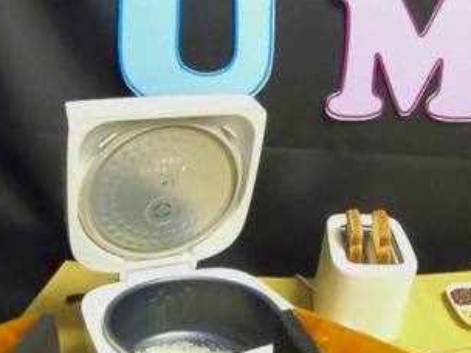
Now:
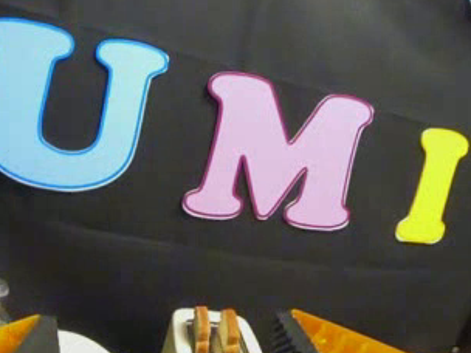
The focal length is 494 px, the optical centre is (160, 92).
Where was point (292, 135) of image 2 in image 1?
[422, 28]
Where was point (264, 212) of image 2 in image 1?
[406, 109]
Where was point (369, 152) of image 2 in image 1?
out of view
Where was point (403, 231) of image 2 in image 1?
out of view
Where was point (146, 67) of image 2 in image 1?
out of view
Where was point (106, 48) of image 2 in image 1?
out of view
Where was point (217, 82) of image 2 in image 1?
out of view
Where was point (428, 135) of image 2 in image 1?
out of view
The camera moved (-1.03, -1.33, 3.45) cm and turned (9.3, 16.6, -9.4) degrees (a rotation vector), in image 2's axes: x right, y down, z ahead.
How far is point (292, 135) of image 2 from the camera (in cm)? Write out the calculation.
Same point in image 1: (422, 28)
Lens distortion: too large to triangulate
Estimated depth ≈ 93.3 cm
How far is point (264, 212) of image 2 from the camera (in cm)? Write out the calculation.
Same point in image 1: (406, 109)
Lens distortion: too large to triangulate
Estimated depth ≈ 90.9 cm
